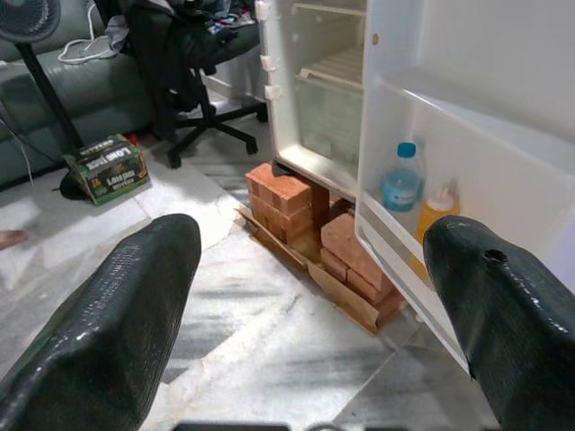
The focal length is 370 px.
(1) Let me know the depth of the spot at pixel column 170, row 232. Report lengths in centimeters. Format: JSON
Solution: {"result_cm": 8.4}
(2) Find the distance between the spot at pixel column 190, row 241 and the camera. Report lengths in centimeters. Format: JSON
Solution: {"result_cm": 9.3}
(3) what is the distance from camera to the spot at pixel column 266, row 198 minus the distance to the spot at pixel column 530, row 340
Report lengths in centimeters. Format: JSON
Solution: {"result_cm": 101.1}
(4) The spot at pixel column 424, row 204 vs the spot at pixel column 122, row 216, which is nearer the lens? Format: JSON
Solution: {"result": "spot at pixel column 424, row 204"}
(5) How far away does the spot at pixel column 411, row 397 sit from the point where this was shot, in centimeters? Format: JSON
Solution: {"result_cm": 77.4}
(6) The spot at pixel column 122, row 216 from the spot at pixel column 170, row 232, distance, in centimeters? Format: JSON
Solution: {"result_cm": 134.6}
